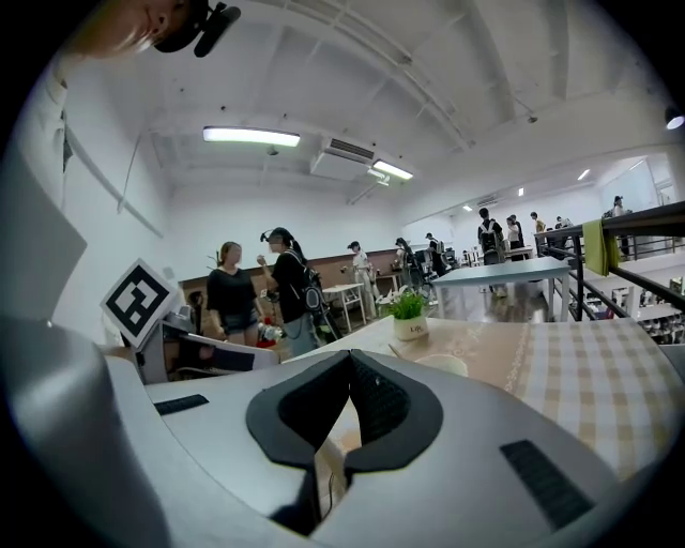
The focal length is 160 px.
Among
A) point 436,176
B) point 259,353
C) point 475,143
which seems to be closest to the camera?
point 259,353

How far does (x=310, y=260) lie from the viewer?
317.2 cm

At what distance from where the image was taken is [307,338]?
126.5 cm

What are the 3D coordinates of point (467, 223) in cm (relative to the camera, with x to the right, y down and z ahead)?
(422.5, -175.2, 480.4)

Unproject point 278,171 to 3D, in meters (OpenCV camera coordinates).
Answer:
(-1.242, -1.839, 2.534)

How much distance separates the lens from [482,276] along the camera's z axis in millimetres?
1153

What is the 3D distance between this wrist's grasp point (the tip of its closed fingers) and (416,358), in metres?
0.405

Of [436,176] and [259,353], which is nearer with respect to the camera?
[259,353]

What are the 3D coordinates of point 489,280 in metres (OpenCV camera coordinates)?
(1.192, 0.068, 1.095)

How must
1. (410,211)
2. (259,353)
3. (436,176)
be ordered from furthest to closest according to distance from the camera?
(410,211) → (436,176) → (259,353)

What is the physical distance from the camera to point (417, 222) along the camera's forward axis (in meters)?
4.751

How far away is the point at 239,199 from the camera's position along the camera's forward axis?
97.13 inches

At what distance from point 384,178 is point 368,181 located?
84.7cm

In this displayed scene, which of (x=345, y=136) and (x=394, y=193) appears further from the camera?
(x=394, y=193)

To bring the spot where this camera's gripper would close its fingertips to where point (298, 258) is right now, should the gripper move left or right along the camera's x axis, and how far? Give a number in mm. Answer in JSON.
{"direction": "left", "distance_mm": 383}

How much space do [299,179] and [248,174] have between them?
971 millimetres

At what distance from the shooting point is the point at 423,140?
2.560 metres

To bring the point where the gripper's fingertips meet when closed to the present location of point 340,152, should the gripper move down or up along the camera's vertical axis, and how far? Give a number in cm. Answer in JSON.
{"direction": "up", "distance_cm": 182.5}

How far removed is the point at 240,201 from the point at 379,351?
10.626 ft

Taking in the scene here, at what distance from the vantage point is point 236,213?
2439mm

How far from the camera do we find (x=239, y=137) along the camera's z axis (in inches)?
53.66

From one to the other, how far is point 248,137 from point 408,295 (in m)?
2.366

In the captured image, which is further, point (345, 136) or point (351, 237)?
point (351, 237)

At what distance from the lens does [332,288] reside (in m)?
3.116

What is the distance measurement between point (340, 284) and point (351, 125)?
3008 millimetres

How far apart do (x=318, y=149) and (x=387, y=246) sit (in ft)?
9.839

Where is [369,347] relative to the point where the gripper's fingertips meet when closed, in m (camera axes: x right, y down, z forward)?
(0.086, 0.207, 0.425)
